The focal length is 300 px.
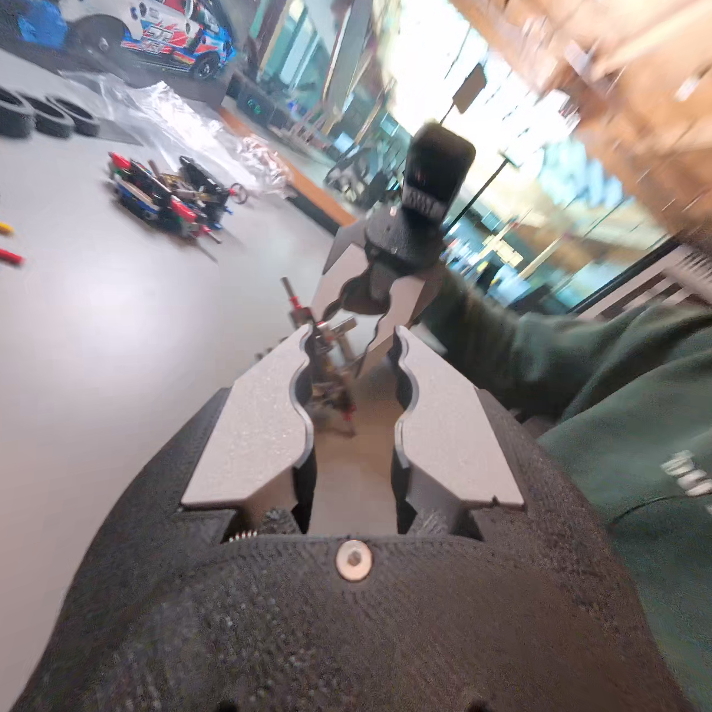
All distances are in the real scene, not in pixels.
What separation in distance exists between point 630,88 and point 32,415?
19.153 ft

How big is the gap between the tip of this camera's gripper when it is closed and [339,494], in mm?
117

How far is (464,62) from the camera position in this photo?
4560 mm

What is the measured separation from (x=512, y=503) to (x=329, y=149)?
82.75 inches

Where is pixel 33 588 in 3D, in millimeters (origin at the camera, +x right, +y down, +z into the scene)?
(-107, 77, 99)

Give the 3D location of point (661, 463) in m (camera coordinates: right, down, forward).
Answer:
(0.235, 0.083, 0.230)

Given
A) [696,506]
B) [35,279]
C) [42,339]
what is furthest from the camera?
[696,506]

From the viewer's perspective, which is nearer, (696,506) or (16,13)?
(696,506)

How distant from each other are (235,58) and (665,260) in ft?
3.075

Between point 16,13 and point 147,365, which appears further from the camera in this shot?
point 16,13

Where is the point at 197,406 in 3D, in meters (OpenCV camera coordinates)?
(-0.096, 0.030, 0.181)

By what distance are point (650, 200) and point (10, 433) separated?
20.809 feet

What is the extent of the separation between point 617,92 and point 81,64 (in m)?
5.654

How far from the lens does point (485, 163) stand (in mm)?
4937

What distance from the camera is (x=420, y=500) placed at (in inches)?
2.80

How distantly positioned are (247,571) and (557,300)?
143.1 centimetres

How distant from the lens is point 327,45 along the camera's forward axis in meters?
4.449

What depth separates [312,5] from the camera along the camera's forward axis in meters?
4.357

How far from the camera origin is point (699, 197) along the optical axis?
3.978m

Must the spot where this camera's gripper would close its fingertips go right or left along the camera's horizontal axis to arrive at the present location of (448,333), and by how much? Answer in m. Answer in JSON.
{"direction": "right", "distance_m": 0.130}

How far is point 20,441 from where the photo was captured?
4.80 inches

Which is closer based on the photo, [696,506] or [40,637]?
[40,637]

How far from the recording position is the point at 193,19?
0.433 metres

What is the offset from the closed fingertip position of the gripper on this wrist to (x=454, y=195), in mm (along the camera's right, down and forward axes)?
(74, -106, 70)

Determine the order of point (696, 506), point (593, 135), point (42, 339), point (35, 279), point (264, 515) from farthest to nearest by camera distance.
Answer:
point (593, 135) > point (696, 506) > point (35, 279) > point (42, 339) > point (264, 515)

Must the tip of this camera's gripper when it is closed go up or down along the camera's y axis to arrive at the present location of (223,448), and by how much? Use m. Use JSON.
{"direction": "down", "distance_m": 0.037}

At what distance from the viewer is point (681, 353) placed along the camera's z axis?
11.95 inches
